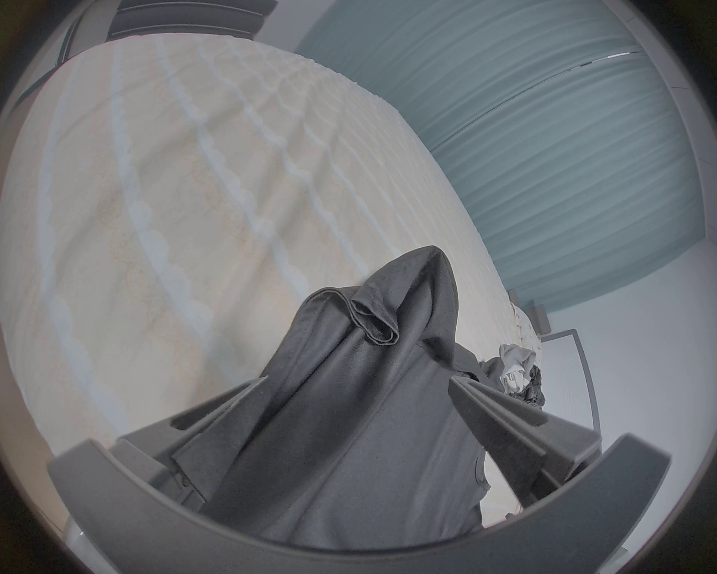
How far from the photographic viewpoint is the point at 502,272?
54.94 inches

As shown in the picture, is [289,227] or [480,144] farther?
[480,144]

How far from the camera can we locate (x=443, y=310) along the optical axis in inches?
7.79

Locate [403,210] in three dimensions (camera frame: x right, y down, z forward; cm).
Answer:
(8.4, -13.8, 33.1)

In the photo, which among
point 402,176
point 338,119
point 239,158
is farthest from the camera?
point 402,176

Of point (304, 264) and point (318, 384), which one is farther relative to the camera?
point (304, 264)

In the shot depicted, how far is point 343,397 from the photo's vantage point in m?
0.131

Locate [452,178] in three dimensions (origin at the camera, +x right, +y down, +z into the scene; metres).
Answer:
(0.702, -0.795, 1.222)

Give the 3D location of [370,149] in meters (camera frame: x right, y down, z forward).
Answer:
(0.026, -0.276, 0.339)

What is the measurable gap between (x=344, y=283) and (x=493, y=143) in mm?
1538

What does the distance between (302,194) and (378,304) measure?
13.0 cm

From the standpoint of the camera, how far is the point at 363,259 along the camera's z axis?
21.1cm

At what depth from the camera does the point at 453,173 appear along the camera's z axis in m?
1.200

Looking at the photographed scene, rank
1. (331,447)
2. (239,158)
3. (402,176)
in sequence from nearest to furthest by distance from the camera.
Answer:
(331,447)
(239,158)
(402,176)

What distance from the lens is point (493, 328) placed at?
21.52 inches

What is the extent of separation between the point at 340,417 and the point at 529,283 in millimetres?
1939

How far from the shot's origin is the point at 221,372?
9.2 cm

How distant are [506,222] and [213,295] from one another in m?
1.682

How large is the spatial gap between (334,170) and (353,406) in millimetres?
259

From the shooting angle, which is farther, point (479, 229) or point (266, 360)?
point (479, 229)

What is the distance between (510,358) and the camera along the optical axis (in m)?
0.506

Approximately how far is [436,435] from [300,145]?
39.4cm

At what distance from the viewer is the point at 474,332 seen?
0.390 metres
